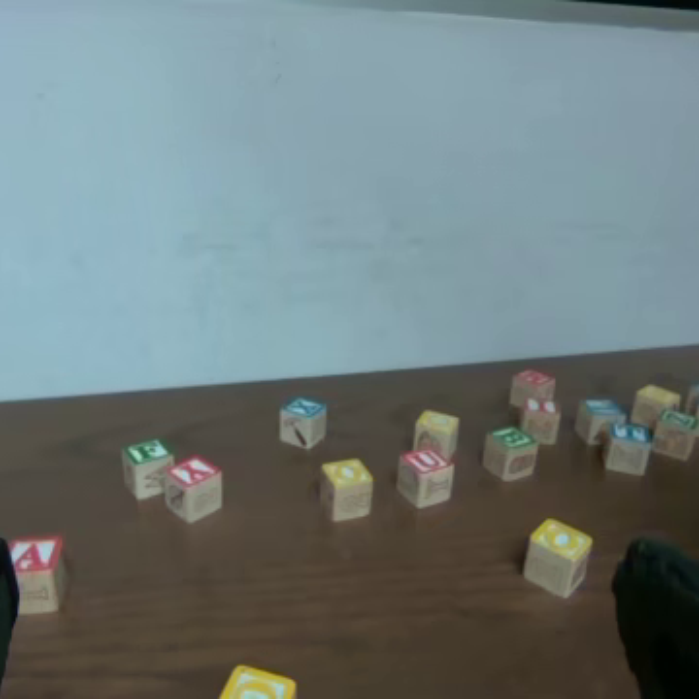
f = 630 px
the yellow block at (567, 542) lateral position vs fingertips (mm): 157 right
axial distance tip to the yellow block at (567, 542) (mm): 224
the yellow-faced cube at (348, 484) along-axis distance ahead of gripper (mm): 282
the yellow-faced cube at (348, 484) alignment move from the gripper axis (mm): 25 right, 204 down
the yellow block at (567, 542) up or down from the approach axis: down
